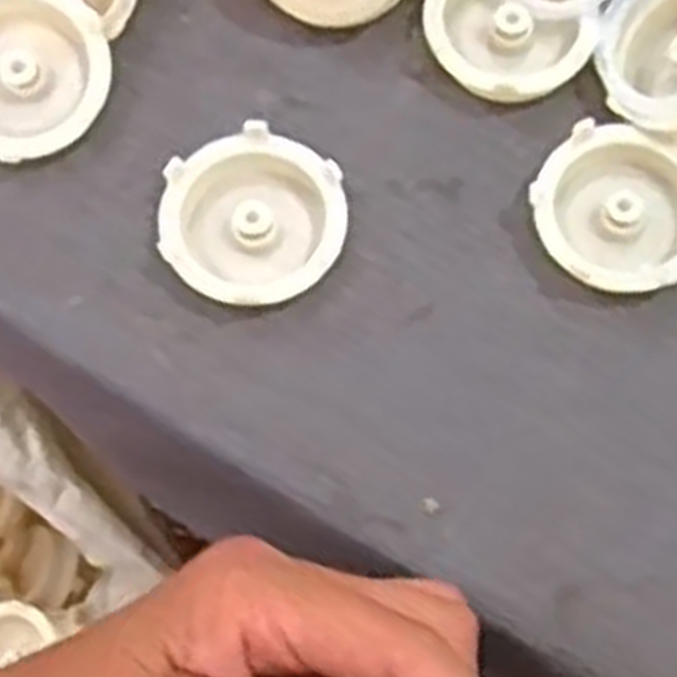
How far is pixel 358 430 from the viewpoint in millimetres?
406

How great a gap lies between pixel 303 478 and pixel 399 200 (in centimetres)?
10.3

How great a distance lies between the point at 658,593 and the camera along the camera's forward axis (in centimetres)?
38.1

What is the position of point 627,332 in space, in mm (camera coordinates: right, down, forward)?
(94, -2, 411)

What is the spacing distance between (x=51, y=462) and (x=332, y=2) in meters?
0.252

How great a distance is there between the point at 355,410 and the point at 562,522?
0.075 m

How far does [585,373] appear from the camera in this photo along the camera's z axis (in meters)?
0.406

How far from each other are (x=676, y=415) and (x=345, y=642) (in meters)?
0.158

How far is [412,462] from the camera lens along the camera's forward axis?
40.1 cm

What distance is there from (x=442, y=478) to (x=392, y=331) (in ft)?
0.174

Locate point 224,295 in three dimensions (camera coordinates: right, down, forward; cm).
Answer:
(-3.6, -1.3, 41.7)

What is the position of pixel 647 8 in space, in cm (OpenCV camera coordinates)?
(10.5, -11.2, 44.0)

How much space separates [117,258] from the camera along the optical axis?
43.1 cm

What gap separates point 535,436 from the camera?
400mm

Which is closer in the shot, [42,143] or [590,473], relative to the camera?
[590,473]

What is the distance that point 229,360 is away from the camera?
1.369 ft

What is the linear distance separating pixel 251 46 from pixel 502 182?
0.331 ft

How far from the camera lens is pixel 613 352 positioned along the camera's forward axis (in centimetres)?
40.8

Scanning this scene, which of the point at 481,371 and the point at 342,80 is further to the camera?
the point at 342,80

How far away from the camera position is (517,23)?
0.443m
